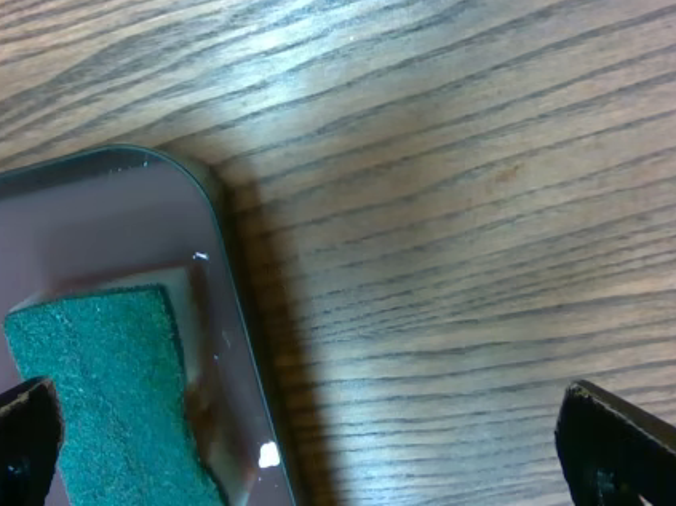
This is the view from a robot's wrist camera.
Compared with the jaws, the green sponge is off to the left.
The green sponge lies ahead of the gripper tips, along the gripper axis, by 5.7 cm.
